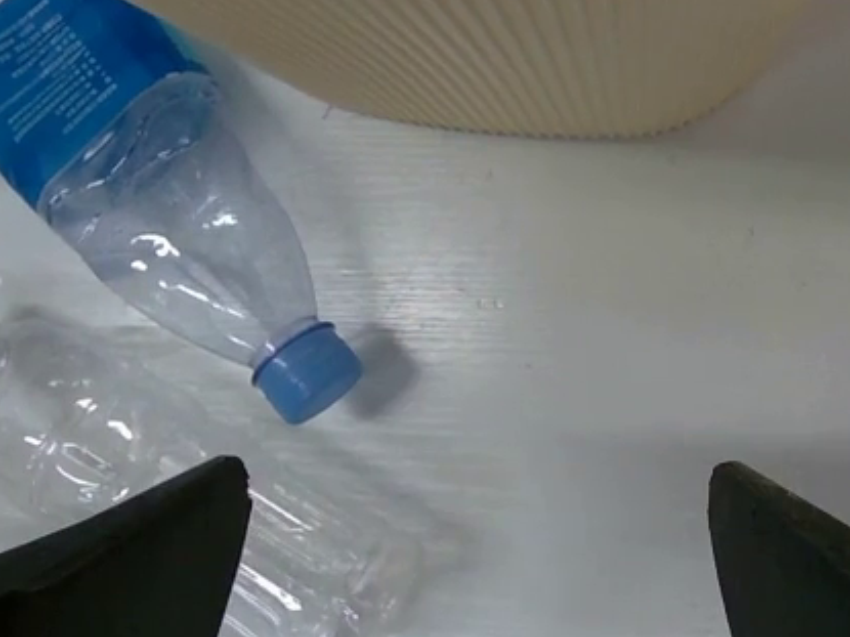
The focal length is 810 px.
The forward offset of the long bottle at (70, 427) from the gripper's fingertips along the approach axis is 10.3 centimetres.
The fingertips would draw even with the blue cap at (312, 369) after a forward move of 8.8 centimetres.
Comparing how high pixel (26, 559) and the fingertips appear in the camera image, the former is lower.
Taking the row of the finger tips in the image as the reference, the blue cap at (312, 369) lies above it.
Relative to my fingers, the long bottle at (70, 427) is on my left.
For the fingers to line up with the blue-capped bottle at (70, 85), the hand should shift 14.1 centimetres left.
